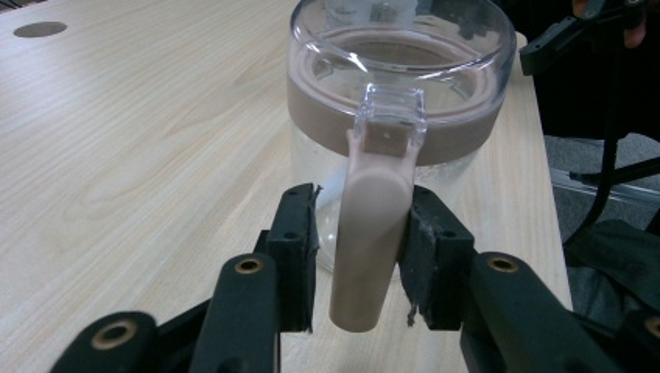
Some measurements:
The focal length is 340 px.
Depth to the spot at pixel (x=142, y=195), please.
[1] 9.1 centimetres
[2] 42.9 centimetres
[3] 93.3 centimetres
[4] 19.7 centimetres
4
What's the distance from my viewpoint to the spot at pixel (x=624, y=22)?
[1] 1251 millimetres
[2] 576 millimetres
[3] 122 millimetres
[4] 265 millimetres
4
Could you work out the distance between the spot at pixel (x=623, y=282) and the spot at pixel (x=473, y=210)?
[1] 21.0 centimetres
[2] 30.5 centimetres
1
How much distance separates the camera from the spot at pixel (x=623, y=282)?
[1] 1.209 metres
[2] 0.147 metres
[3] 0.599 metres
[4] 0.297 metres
4
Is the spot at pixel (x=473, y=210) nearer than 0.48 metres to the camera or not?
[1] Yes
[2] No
1
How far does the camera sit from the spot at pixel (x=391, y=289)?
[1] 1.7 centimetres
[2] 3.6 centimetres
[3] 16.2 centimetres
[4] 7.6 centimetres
3
